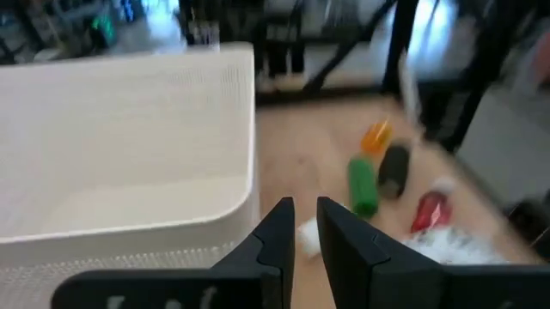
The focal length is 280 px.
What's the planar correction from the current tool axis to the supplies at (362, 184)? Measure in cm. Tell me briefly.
You'd move 11.0 cm to the right and 11.6 cm down.
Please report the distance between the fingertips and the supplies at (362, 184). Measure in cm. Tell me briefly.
30.8 cm, roughly.
